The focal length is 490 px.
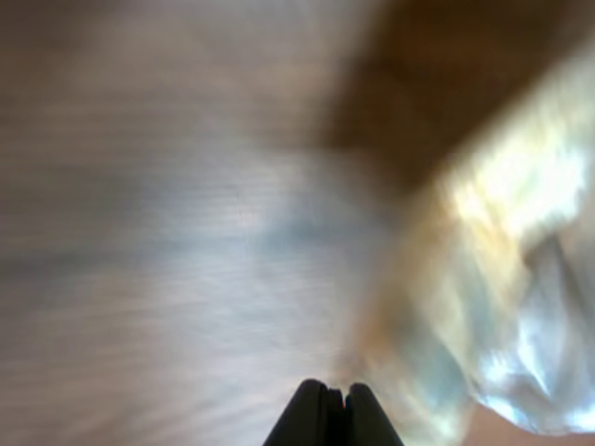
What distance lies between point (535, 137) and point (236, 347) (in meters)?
0.16

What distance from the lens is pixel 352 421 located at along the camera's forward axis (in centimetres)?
7.5

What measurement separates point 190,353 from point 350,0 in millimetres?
156

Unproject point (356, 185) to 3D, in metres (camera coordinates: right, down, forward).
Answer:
(0.023, -0.014, 0.186)

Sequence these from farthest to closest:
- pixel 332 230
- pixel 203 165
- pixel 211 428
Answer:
1. pixel 211 428
2. pixel 332 230
3. pixel 203 165

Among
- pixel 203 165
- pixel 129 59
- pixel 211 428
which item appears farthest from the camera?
pixel 211 428

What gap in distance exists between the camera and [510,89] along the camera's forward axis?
0.18 metres

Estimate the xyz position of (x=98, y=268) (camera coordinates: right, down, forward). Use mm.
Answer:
(-72, 16, 182)

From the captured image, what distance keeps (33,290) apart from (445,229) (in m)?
0.16

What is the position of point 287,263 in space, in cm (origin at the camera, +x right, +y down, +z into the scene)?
(-0.4, 1.7, 20.0)

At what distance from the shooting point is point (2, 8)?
0.433 ft

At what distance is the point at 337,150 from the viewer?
176 millimetres

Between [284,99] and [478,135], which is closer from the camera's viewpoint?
[284,99]

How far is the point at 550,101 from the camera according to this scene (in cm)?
18.3

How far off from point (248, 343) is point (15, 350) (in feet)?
0.30

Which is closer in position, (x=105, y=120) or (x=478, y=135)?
(x=105, y=120)

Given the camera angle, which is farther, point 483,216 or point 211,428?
point 211,428

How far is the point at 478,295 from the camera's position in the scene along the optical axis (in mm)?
236

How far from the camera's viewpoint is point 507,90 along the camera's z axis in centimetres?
17.6

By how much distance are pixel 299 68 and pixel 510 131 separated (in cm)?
8.9

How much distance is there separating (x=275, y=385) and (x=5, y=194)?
0.479ft

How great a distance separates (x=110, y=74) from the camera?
146 millimetres

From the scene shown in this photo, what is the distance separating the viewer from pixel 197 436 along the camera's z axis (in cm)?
25.2
